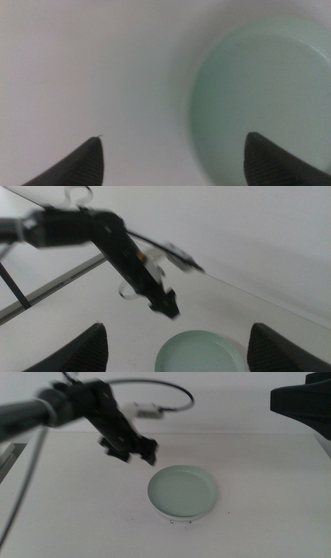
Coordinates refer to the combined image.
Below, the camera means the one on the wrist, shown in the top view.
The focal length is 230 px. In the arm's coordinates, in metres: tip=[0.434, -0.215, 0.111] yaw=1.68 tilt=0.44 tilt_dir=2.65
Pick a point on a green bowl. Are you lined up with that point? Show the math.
Green bowl: at (263, 82)
Where the gripper would land: (144, 128)
Gap right in the image ≈ 0.117 m
Gap up in the image ≈ 0.038 m
Image right, in the arm's axes = (cos(yaw), sin(yaw)) = (cos(1.68), sin(1.68)) = (-0.109, 0.994)
Image up, in the arm's axes = (-sin(yaw), cos(yaw)) = (-0.994, -0.109)
Move = gap right · image right + gap up · image up = 0.117 · (-0.109, 0.994) + 0.038 · (-0.994, -0.109) = (-0.051, 0.112) m
New position = tip + move = (0.434, -0.215) + (-0.051, 0.112) = (0.383, -0.103) m
Length of the move = √((-0.051)² + 0.112²) = 0.123 m
Lined up (within 0.02 m)? 0.123 ≥ 0.02, so no
